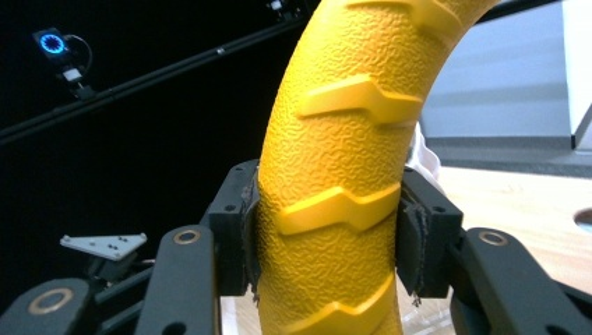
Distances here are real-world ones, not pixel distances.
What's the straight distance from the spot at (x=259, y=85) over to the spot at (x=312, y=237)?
57.9 in

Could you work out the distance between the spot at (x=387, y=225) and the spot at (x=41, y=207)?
52.7 in

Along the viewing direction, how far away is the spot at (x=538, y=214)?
15.4 in

